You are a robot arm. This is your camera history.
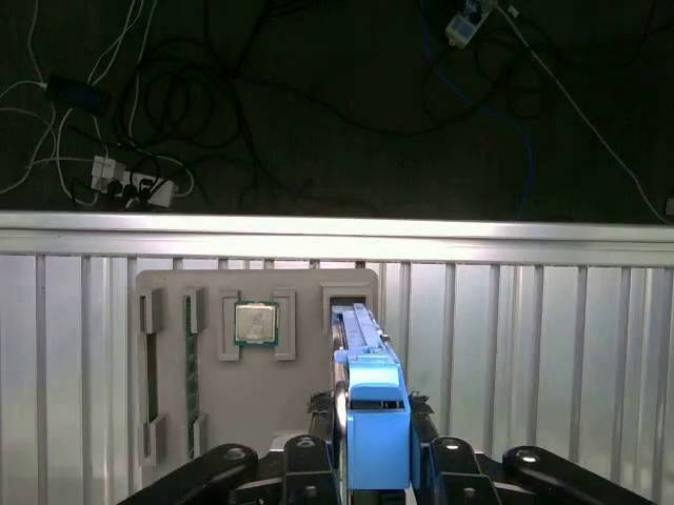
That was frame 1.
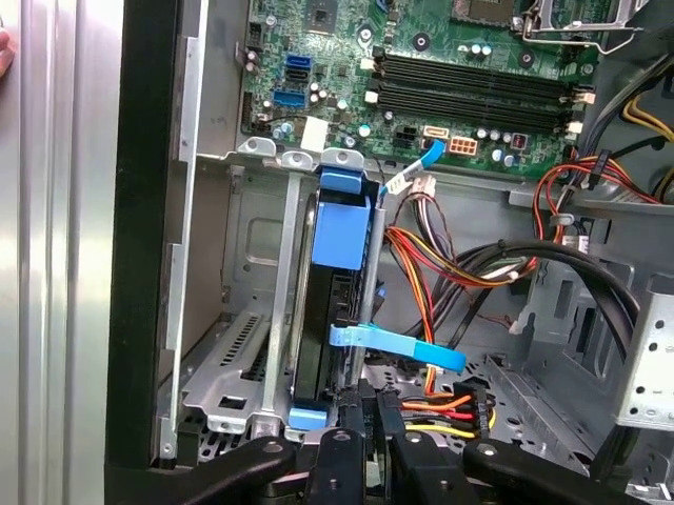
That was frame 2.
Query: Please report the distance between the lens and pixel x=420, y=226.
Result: 12.0 inches
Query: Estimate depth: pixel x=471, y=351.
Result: 13.5 inches
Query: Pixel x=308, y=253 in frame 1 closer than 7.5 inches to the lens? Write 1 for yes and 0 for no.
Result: 0
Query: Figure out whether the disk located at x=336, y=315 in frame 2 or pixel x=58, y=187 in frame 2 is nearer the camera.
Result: the disk located at x=336, y=315 in frame 2
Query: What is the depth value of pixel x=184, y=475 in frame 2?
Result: 3.7 inches
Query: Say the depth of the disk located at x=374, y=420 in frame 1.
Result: 5.2 inches
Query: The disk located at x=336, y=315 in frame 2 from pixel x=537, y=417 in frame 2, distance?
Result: 6.0 inches
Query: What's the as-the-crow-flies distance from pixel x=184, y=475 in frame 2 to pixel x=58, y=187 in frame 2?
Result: 12.5 inches
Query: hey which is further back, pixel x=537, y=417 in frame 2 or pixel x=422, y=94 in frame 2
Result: pixel x=422, y=94 in frame 2
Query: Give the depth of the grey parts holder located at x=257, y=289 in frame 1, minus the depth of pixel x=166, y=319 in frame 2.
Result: 7.1 inches
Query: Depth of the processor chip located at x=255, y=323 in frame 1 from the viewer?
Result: 13.4 inches
